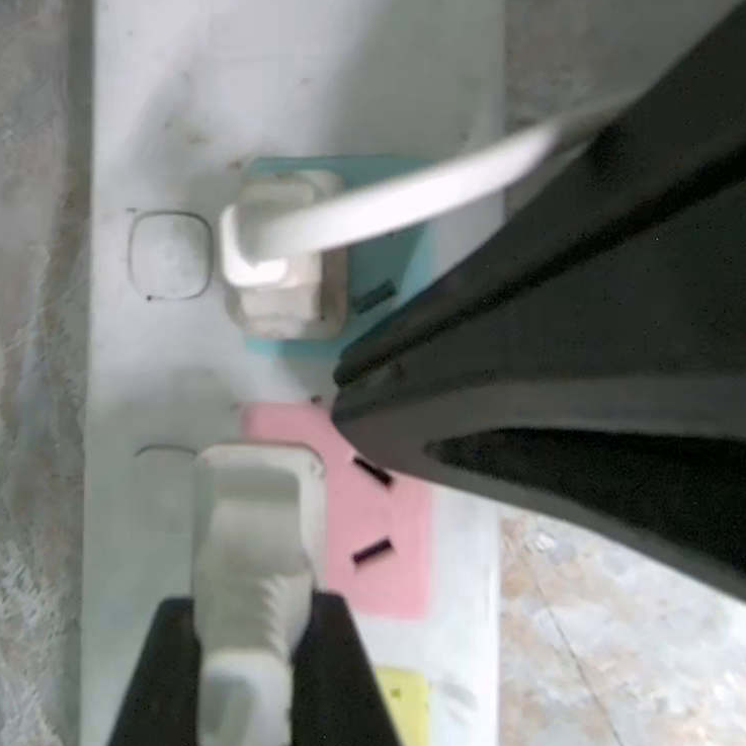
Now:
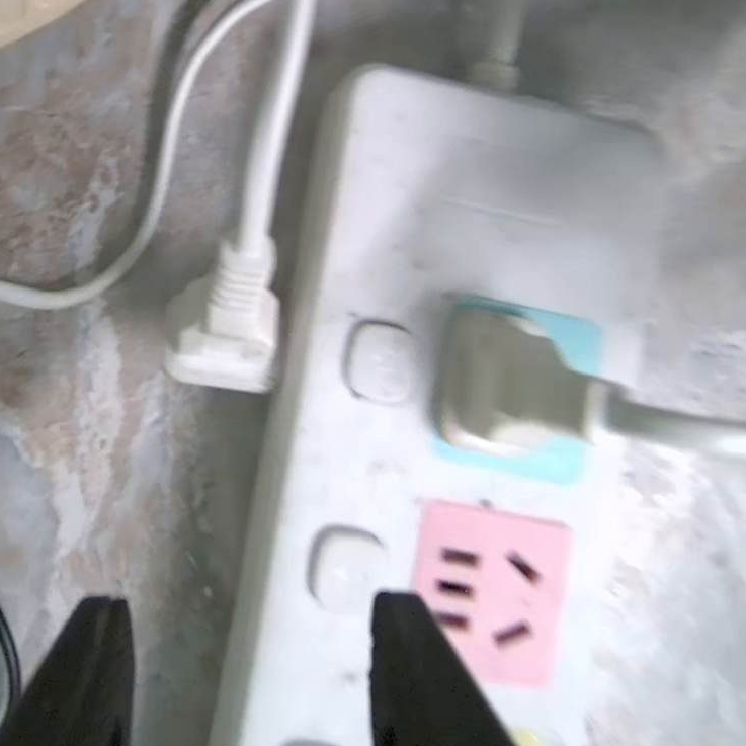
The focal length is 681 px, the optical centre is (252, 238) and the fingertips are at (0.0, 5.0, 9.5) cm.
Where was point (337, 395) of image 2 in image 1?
[129, 300]
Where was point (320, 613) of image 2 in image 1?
[146, 538]
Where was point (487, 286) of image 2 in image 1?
[283, 144]
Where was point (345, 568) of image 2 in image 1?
[168, 488]
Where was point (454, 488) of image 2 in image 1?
[274, 385]
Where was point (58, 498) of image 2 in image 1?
out of view
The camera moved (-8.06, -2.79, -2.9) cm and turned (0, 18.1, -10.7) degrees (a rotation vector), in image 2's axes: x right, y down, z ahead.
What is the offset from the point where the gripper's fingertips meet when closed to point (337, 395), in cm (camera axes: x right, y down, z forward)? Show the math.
In image 1: (129, 300)
Lens distortion: small
With the camera's turn undone = (129, 300) rotated by (0, -18.1, 10.7) degrees = (-125, 259)
Disparity in x = -125 − 337 = -462 px
Pixels from centre = -125 − 252 = -377 px
Depth = (focal length × move right − pixels from centre × move ahead) / disparity = (681 × (-8.06) − (-377) × (-2.9)) / (-462) = (-5488.86 − 1093.3) / (-462) = -6582.16 / (-462) = 14.2 cm
Right of the camera ≈ 1.8 cm
Down from the camera ≈ 3.1 cm
Offset = (right, down, depth) − fingertips = (1.8, 3.1, 14.2) − (0.0, 5.0, 9.5) = (1.8, -1.9, 4.7) cm
Between the fingers? no
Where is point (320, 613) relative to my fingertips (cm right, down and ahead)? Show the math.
In image 1: (146, 538)
Lens distortion: small
With the camera's turn undone = (146, 538) rotated by (0, -18.1, 10.7) degrees = (-157, 525)
Disparity in x = -157 − 320 = -477 px
Pixels from centre = -157 − 252 = -409 px
Depth = (focal length × move right − pixels from centre × move ahead) / disparity = (681 × (-8.06) − (-409) × (-2.9)) / (-477) = (-5488.86 − 1186.1) / (-477) = -6674.96 / (-477) = 14.0 cm
Right of the camera ≈ 1.4 cm
Down from the camera ≈ 7.2 cm
Offset = (right, down, depth) − fingertips = (1.4, 7.2, 14.0) − (0.0, 5.0, 9.5) = (1.4, 2.2, 4.5) cm
Between the fingers? no
